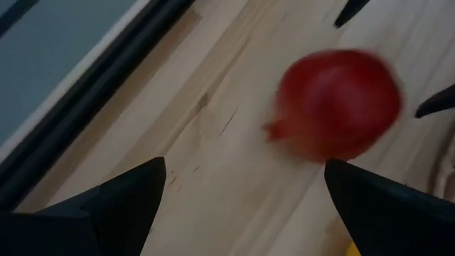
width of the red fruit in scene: 3 in
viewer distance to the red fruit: 5 in
